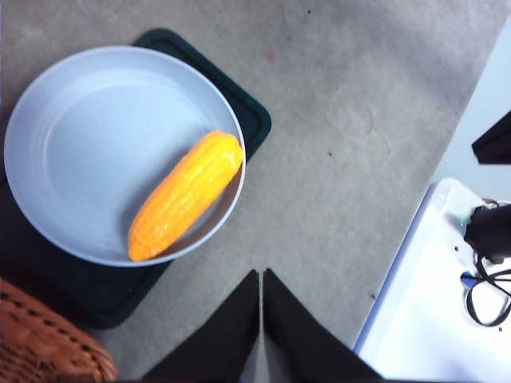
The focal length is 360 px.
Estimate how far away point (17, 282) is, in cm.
29.8
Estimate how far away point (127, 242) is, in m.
0.32
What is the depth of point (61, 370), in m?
0.27
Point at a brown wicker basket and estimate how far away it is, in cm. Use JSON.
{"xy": [43, 349], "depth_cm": 26.5}
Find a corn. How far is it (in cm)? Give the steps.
Pixel: (203, 173)
Edges: (129, 257), (235, 137)
Span in pixels = sqrt((235 - 129)^2 + (257 - 137)^2) = 160 px
True span: about 14.0 cm
Distance from the camera = focal length * true span / span in pixels = 360 * 14.0 / 160 = 31.5 cm
